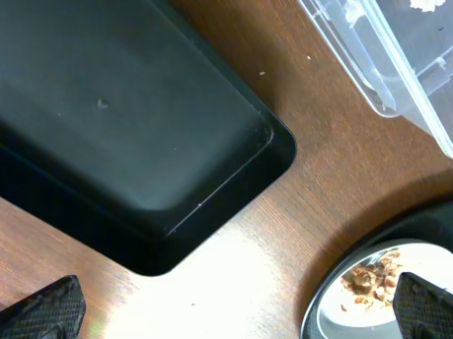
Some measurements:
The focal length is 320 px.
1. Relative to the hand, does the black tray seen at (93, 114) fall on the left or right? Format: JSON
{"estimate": "left"}
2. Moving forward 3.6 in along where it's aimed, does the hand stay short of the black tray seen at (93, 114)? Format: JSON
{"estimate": true}
